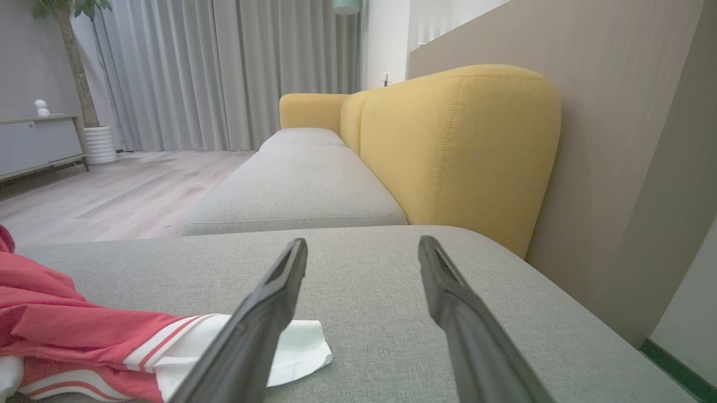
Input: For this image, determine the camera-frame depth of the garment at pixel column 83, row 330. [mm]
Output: approx. 192 mm
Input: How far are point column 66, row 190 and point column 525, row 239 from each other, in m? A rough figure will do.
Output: approx. 2.80 m
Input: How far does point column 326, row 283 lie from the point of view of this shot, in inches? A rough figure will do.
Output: approx. 13 in
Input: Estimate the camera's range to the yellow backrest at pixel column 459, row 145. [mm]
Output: approx. 589 mm
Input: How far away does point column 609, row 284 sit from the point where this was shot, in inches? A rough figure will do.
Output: approx. 22 in
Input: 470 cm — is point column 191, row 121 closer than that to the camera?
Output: yes
